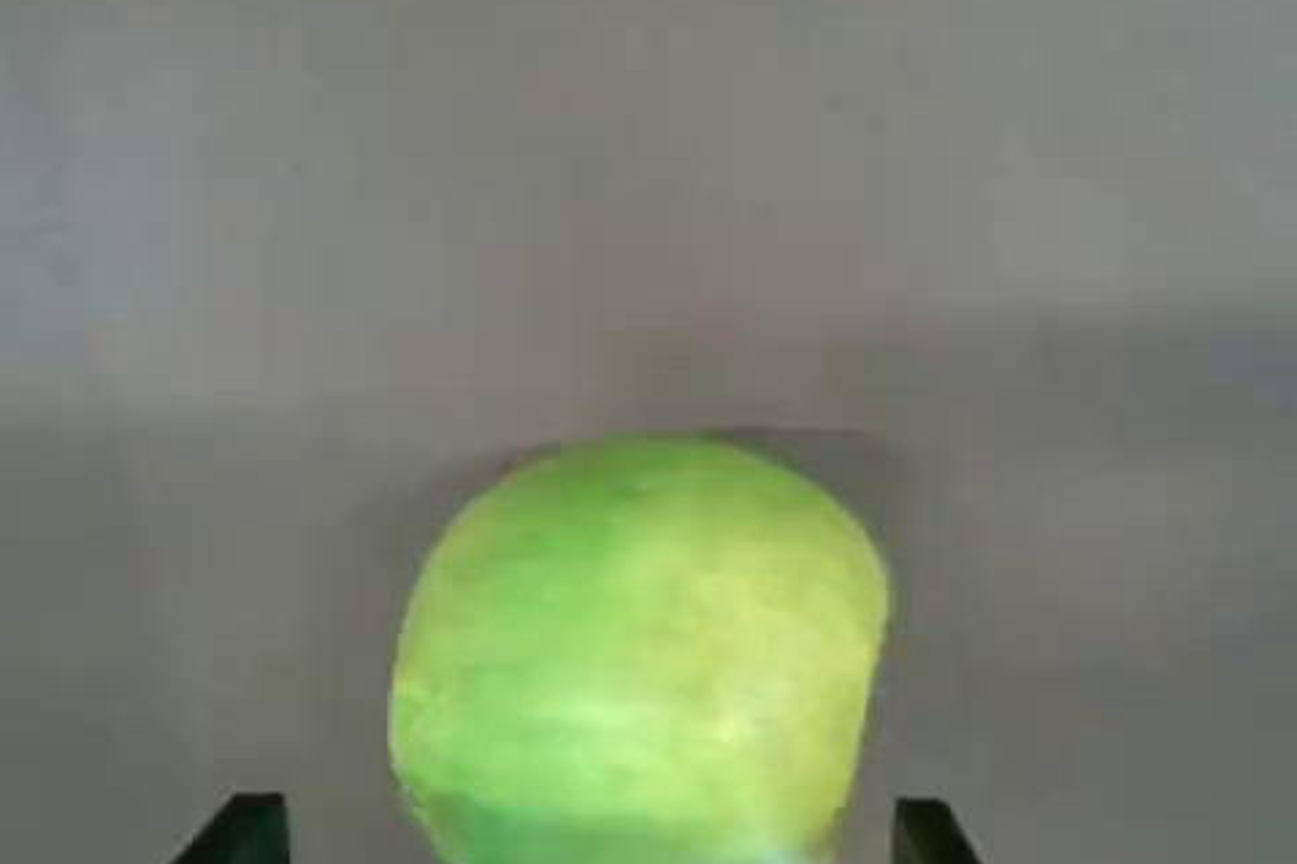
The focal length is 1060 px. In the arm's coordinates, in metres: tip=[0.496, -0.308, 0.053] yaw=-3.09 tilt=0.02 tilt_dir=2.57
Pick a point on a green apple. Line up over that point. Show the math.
Green apple: at (640, 700)
Spot straight below the gripper: (596, 816)
Offset right in the picture: about 0.006 m
Offset up in the picture: about 0.025 m
Picture right, in the arm's axes = (cos(yaw), sin(yaw)) = (cos(-3.09), sin(-3.09)) = (-0.999, -0.052)
Picture up, in the arm's axes = (-sin(yaw), cos(yaw)) = (0.052, -0.999)
Move = offset right * picture right + offset up * picture up = 0.006 * (-0.999, -0.052) + 0.025 * (0.052, -0.999) = (-0.005, -0.025) m
Goal = tip + move = (0.496, -0.308) + (-0.005, -0.025) = (0.491, -0.333) m
Length of the move = sqrt((-0.005)^2 + (-0.025)^2) = 0.025 m
Lined up before moving (within 0.02 m)? 0.025 >= 0.02, so no
